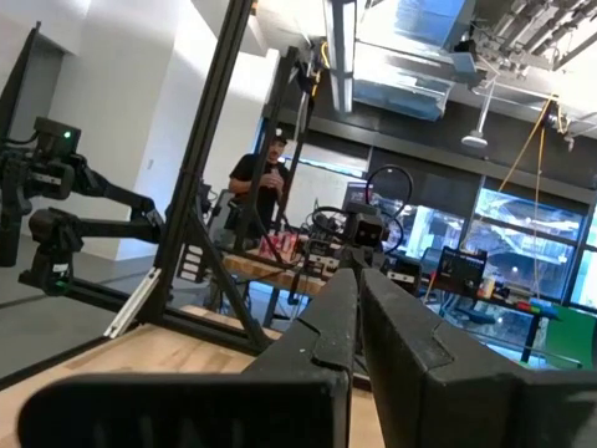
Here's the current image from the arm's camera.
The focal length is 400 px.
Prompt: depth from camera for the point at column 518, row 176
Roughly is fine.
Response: Approx. 4.3 metres

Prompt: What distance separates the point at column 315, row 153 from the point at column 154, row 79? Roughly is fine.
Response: Approx. 1.8 metres

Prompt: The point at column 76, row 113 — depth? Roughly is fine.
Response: Approx. 3.8 metres

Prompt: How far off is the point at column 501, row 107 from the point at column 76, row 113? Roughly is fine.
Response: Approx. 4.2 metres

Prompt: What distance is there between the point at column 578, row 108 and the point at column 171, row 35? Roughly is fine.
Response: Approx. 3.9 metres

